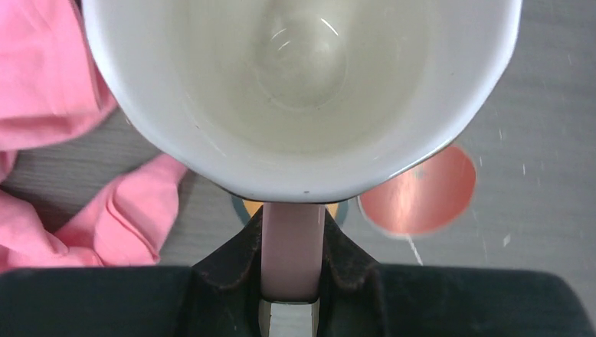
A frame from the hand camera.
Q1. what is distance between the spot at pixel x=162, y=247 and the spot at pixel x=513, y=138
I need it in centimetres.
A1. approximately 27 cm

Q2. How far does the spot at pixel x=513, y=138 lie from the point of view of this shot (centimetres)?
A2. approximately 24 cm

Q3. How much distance lies between the spot at pixel x=451, y=109 and the spot at pixel x=388, y=94, point to point (centimetres)?
A3. approximately 3 cm

Q4. What's farther from the viewpoint: the spot at pixel x=388, y=94 or the spot at pixel x=451, y=109?
A4. the spot at pixel x=388, y=94

Q5. What's farther from the viewpoint: the spot at pixel x=443, y=57 or the spot at pixel x=146, y=290?
A5. the spot at pixel x=443, y=57

Q6. depth from camera for the spot at pixel x=162, y=247
I need it in centimetres.
A6. approximately 25 cm

Q7. Determine whether the spot at pixel x=483, y=260 is located at a distance greater than 16 cm from the camera. Reply YES or NO.
A7. YES

